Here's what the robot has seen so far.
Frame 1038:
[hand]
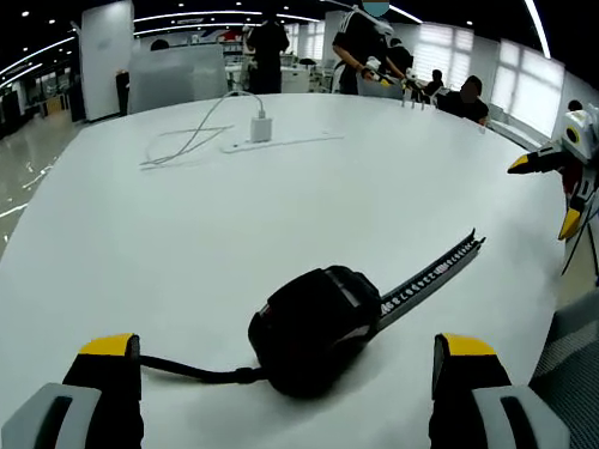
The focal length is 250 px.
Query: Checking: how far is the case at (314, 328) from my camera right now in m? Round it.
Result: Estimated at 0.12 meters.
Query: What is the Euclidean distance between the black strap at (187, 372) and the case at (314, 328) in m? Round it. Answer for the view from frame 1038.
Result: approx 0.10 meters
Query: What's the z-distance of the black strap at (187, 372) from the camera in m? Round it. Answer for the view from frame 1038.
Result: Its depth is about 0.14 meters.
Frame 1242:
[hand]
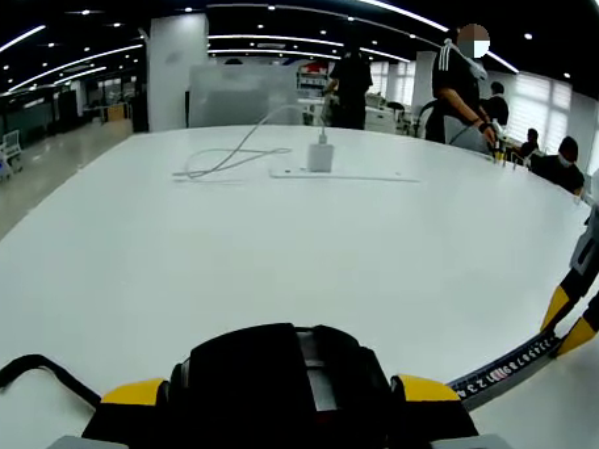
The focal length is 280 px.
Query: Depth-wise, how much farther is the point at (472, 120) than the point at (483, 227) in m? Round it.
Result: It's 0.78 meters deeper.
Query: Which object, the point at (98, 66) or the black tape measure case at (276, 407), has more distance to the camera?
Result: The point at (98, 66) sits farther back.
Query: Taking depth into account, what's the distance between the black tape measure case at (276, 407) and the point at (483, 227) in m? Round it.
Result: I get 0.45 meters.
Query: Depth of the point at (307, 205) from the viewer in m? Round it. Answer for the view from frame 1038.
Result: The camera is 0.35 meters from the point at (307, 205).
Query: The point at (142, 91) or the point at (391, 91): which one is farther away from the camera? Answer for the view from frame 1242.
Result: That would be the point at (391, 91).
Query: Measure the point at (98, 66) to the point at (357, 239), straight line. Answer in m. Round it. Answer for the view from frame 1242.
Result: My estimate is 6.05 meters.
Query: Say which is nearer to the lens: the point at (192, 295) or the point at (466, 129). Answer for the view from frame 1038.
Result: Closer: the point at (192, 295)
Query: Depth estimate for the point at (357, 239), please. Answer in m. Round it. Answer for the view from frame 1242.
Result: 0.31 meters or so.
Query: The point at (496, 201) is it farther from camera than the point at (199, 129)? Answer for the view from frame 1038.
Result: no
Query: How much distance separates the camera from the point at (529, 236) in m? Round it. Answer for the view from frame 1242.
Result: 0.38 meters or so.
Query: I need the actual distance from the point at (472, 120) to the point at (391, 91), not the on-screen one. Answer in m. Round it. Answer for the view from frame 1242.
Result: My estimate is 5.27 meters.
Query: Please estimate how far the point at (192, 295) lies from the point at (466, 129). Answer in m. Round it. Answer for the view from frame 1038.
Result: roughly 1.43 meters
